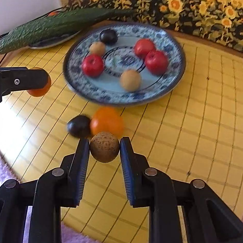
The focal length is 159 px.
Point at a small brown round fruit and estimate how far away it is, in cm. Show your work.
Location: (104, 146)
Edges: (104, 131), (104, 163)
Apparent size = 163 - 131 = 32 px
Real size: about 2.4 cm
Distance from the camera = focal length * real size / apparent size = 159 * 2.4 / 32 = 11.9 cm
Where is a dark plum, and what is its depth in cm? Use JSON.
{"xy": [78, 126], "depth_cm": 16.0}
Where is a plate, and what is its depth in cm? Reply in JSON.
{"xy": [161, 81], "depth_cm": 18.9}
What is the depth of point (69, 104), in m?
0.205
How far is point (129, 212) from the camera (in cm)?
12.2
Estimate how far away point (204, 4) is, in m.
0.193
